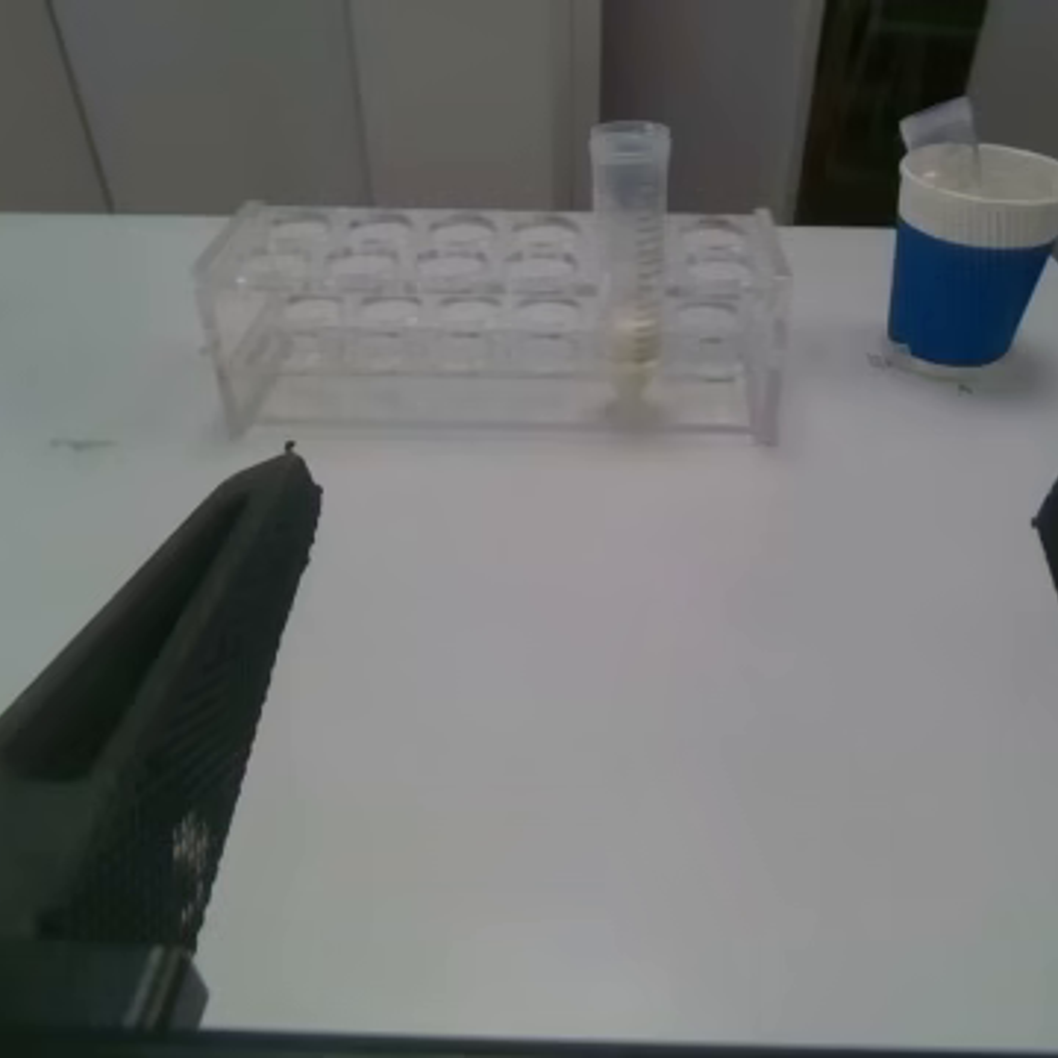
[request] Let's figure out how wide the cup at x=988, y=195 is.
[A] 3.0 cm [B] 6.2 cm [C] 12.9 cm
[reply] [B] 6.2 cm
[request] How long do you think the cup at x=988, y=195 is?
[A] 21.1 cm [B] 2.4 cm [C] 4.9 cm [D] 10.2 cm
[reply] [D] 10.2 cm
